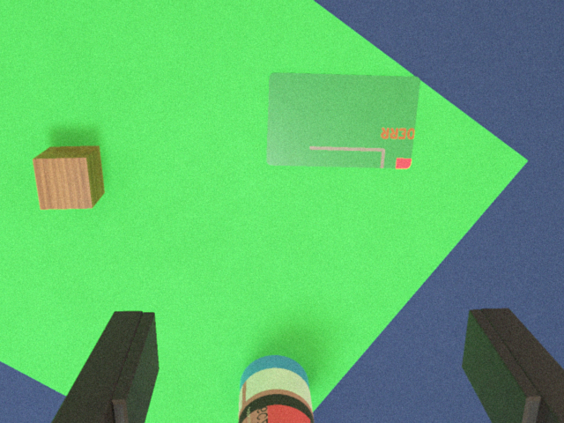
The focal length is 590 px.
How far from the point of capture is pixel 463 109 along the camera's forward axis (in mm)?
347

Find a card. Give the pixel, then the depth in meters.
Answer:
(341, 120), 0.345 meters

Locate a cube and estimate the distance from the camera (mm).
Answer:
(69, 177), 321 mm

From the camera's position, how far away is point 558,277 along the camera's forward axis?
386 millimetres

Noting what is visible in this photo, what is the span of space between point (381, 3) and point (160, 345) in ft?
0.82

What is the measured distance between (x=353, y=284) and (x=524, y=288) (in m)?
0.11

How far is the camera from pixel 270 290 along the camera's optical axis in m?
0.38

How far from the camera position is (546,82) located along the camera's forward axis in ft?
1.13

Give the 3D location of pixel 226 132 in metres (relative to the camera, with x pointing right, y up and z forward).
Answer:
(-0.032, 0.046, 0.345)

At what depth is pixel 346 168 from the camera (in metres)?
0.36

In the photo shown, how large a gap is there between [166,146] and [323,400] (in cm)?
20.4

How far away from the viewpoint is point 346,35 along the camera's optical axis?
0.33 metres

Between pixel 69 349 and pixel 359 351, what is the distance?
19.3cm

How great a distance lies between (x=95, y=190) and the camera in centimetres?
33.4

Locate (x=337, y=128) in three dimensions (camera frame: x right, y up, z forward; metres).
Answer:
(0.032, 0.048, 0.346)

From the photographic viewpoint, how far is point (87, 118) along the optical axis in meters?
0.34
